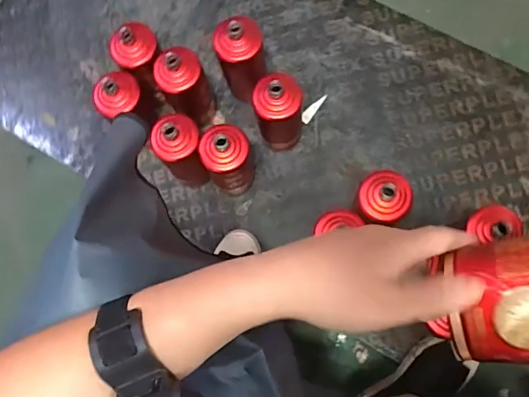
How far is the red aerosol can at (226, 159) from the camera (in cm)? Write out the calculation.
Opposite edges: (229, 124), (229, 194)
Actual size ≈ 12.4 cm
Size in the image = 194 − 124 = 70 px
Focal length ≈ 450 px
Distance from the camera = focal length × actual size / size in the image = 450 × 12.4 / 70 = 79.7 cm
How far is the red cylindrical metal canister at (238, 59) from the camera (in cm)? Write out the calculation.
Opposite edges: (220, 22), (251, 100)
Actual size ≈ 15.1 cm
Size in the image = √((251 − 220)² + (100 − 22)²) = 84 px
Distance from the camera = focal length × actual size / size in the image = 450 × 15.1 / 84 = 80.9 cm
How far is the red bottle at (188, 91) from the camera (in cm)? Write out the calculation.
Opposite edges: (168, 49), (202, 127)
Actual size ≈ 15.4 cm
Size in the image = √((202 − 168)² + (127 − 49)²) = 85 px
Distance from the camera = focal length × actual size / size in the image = 450 × 15.4 / 85 = 81.5 cm
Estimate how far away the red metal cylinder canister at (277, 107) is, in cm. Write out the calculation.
Opposite edges: (277, 73), (277, 150)
Actual size ≈ 13.8 cm
Size in the image = 150 − 73 = 77 px
Distance from the camera = focal length × actual size / size in the image = 450 × 13.8 / 77 = 80.6 cm
